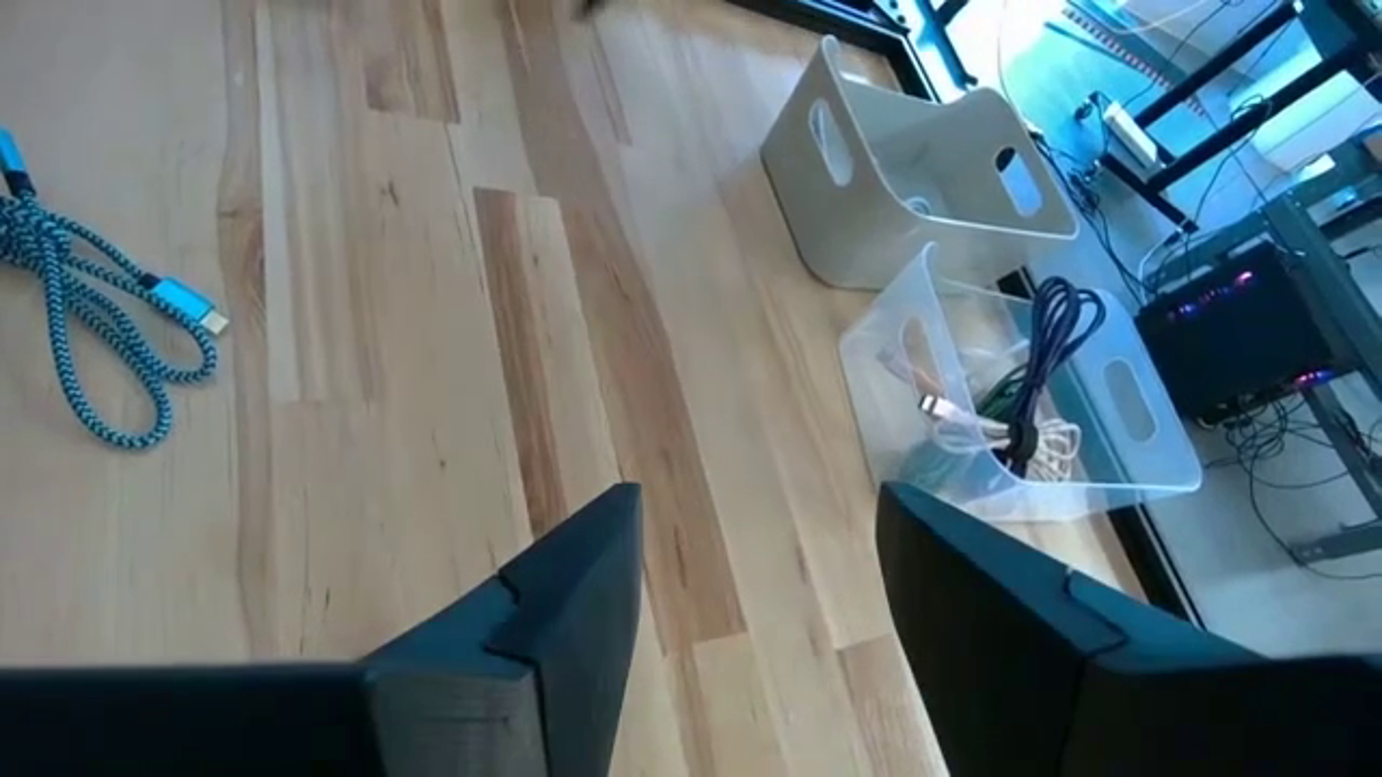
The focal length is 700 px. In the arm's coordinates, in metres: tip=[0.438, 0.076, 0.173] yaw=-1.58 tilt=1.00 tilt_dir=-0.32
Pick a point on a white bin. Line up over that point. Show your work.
White bin: at (942, 326)
Where the gripper would land: (510, 688)
Gap right in the picture: about 0.170 m
Gap up in the picture: about 0.170 m
Picture right, in the arm's axes = (cos(yaw), sin(yaw)) = (cos(-1.58), sin(-1.58)) = (-0.009, -1.000)
Picture up, in the arm's axes = (-sin(yaw), cos(yaw)) = (1.000, -0.009)
Move = gap right * picture right + gap up * picture up = 0.170 * (-0.009, -1.000) + 0.170 * (1.000, -0.009) = (0.168, -0.172) m
New position = tip + move = (0.438, 0.076) + (0.168, -0.172) = (0.606, -0.096) m
Distance to move = sqrt(0.168^2 + (-0.172)^2) = 0.240 m
Already lined up (within 0.02 m)? 0.240 >= 0.02, so no
